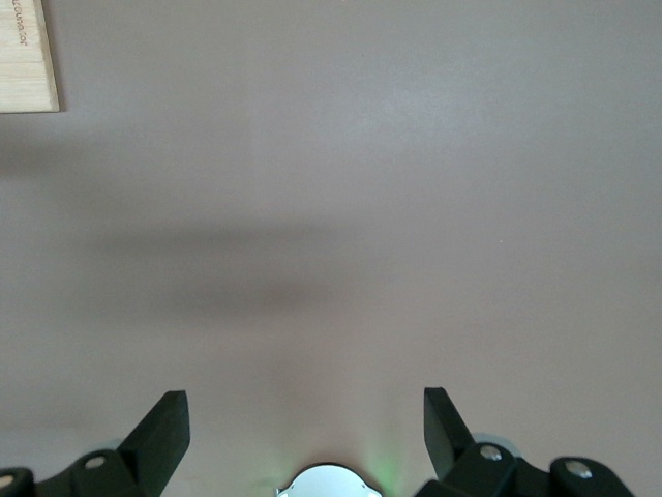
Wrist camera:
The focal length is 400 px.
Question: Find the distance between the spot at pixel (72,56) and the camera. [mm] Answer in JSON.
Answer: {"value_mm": 563}

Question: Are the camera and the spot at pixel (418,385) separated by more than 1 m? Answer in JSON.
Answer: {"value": false}

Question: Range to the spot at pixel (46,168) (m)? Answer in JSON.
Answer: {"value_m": 0.60}

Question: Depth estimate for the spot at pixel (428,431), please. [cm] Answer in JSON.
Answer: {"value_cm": 14}

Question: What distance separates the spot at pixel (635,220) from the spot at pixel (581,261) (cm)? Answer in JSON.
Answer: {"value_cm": 9}

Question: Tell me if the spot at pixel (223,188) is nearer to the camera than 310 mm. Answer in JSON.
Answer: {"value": false}

